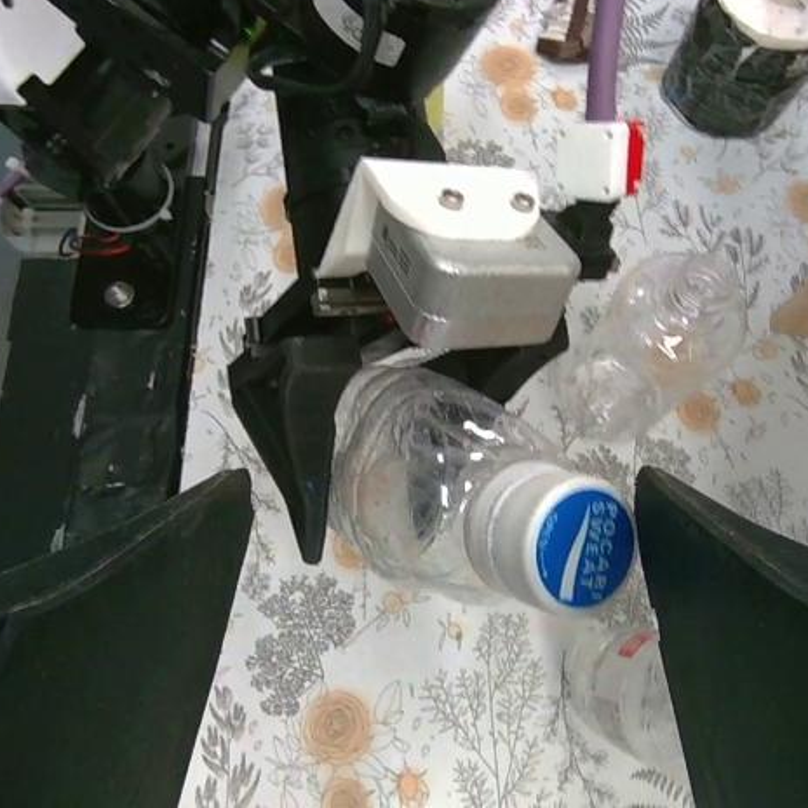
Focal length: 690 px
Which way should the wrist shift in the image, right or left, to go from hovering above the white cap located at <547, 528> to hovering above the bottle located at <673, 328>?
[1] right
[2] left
1

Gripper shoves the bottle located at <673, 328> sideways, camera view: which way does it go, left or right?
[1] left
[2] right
2

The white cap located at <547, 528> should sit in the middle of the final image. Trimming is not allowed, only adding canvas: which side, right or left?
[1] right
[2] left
1

